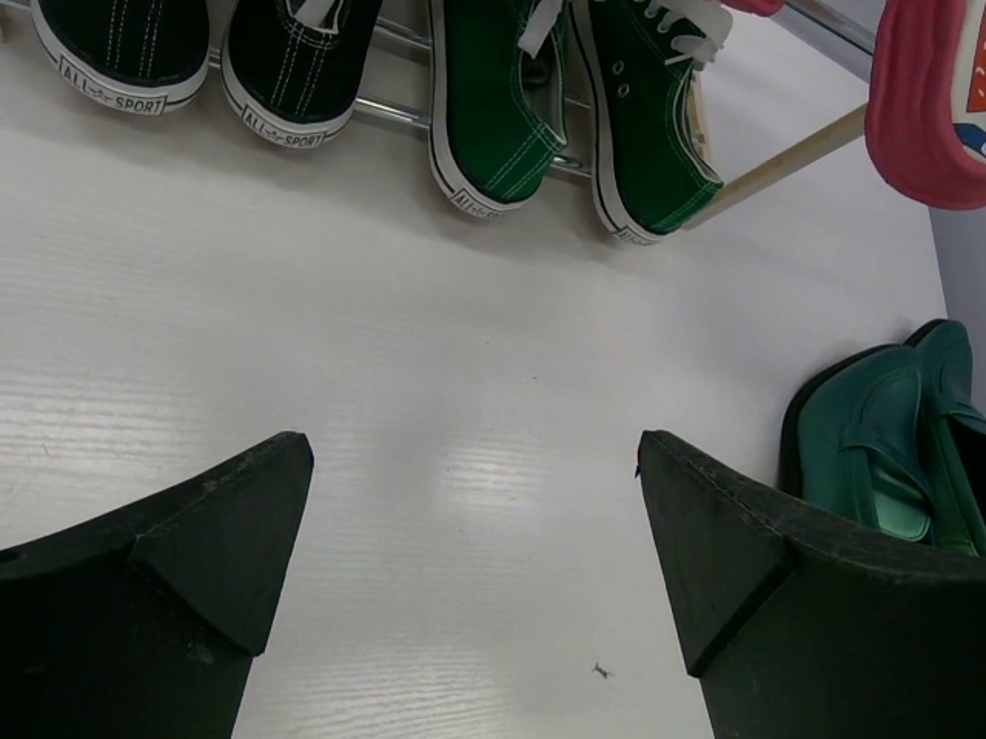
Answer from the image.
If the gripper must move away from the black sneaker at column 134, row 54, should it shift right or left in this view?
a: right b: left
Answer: a
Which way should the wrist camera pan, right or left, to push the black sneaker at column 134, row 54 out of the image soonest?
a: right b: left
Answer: a
